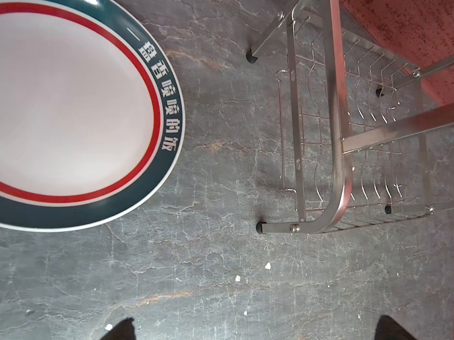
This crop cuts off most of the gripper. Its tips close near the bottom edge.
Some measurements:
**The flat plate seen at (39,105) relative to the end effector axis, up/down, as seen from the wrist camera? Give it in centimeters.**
up 5.8

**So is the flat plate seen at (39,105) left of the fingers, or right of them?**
left

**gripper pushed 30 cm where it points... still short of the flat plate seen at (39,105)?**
No.

